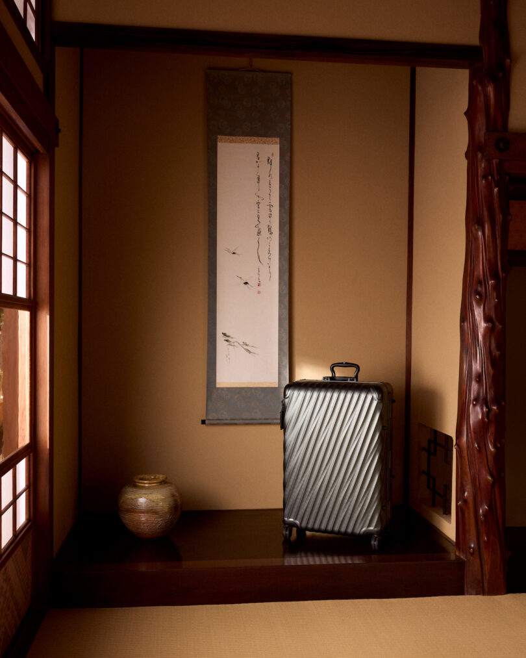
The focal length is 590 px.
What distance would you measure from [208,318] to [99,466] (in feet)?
3.64

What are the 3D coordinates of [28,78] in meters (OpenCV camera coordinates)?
(-0.86, -0.92, 2.19)

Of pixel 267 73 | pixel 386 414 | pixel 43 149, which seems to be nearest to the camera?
pixel 43 149

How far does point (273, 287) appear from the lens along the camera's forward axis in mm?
3699

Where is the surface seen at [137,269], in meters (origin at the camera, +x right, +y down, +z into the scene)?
(-0.77, -0.37, 3.63)

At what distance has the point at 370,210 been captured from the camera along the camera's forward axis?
3803mm

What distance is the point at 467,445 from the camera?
294 centimetres

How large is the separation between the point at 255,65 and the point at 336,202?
3.23 ft

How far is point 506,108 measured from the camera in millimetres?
2893

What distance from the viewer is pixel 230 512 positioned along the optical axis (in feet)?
12.0

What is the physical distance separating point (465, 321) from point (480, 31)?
4.62 feet

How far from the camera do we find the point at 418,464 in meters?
3.70

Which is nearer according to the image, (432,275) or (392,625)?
(392,625)

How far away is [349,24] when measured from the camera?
2.80 metres

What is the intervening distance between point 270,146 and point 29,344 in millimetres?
1972

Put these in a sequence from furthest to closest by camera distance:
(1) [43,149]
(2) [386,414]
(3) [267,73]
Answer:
(3) [267,73]
(2) [386,414]
(1) [43,149]

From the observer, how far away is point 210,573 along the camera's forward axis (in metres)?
2.74

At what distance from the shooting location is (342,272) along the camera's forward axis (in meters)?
3.79

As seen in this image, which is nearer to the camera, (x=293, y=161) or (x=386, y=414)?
(x=386, y=414)

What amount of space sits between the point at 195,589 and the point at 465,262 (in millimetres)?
2053

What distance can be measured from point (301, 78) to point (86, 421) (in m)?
2.51

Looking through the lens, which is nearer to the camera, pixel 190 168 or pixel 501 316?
pixel 501 316

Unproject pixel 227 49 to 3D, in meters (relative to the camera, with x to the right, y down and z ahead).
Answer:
(-0.16, -1.30, 2.75)
